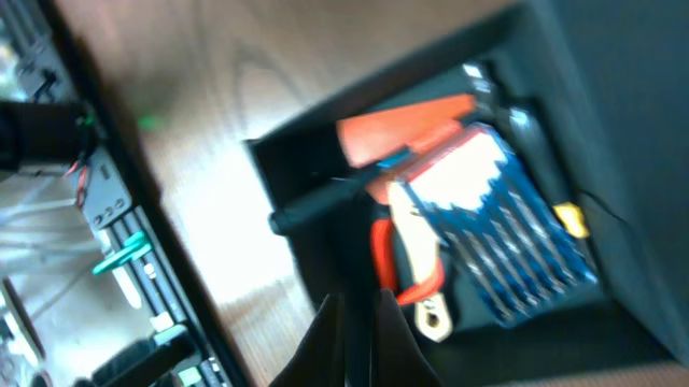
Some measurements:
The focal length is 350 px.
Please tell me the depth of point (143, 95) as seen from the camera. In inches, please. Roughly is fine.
14

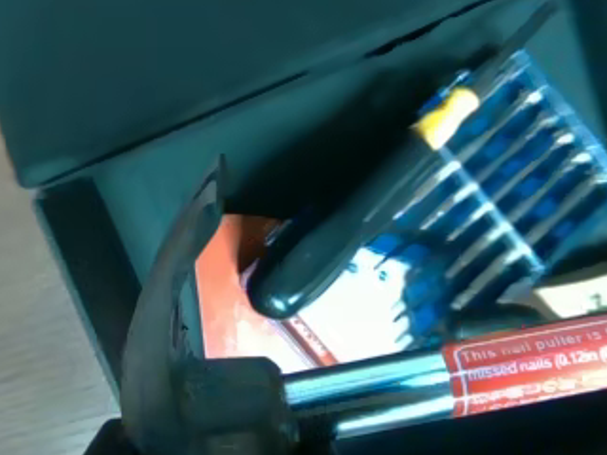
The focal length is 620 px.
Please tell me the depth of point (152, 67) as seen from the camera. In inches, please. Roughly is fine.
6

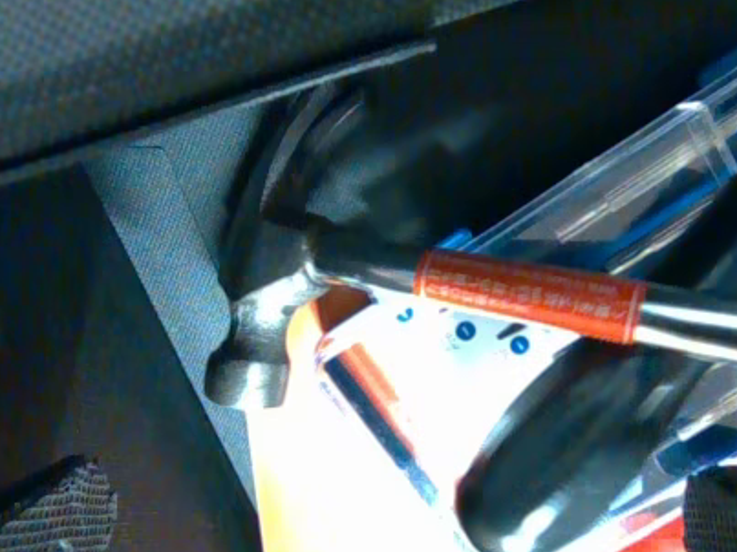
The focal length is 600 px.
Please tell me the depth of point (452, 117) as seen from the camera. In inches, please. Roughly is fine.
5

